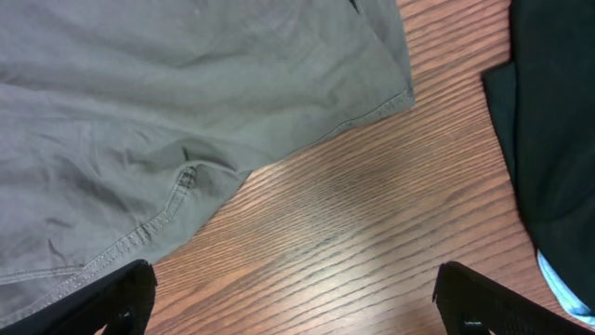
The way the black garment at (540, 87) must go, vertically in the frame, to land at the stitched hem at (139, 237) is down.
To reach the stitched hem at (139, 237), the black garment at (540, 87) would have to move horizontally in the image, toward the left.
